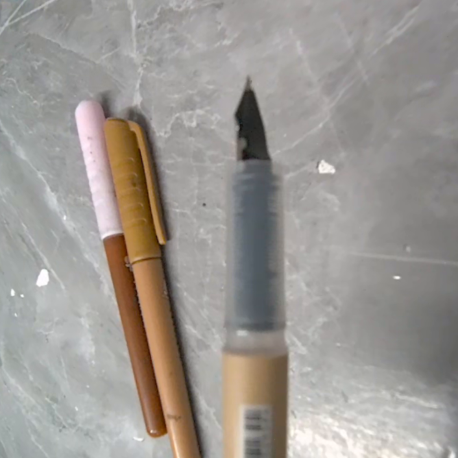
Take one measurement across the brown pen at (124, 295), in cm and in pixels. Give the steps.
True size ≈ 13.8 cm
Edges: (86, 100), (152, 436)
Size in the image = √((152 − 86)² + (436 − 100)²) = 342 px
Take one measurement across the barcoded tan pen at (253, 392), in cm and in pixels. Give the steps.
True size ≈ 1.0 cm
Edges: (222, 392), (286, 392)
Size in the image = 286 − 222 = 64 px
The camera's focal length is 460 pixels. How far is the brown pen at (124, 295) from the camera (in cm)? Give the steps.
Depth = focal length × true size ÷ size in the image = 460 × 13.8 ÷ 342 = 18.6 cm
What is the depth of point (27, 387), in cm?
26.8
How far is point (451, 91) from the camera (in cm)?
12.1
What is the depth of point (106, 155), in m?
0.201
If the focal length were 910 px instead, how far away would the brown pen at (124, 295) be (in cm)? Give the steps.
Depth = focal length × true size ÷ size in the image = 910 × 13.8 ÷ 342 = 36.7 cm
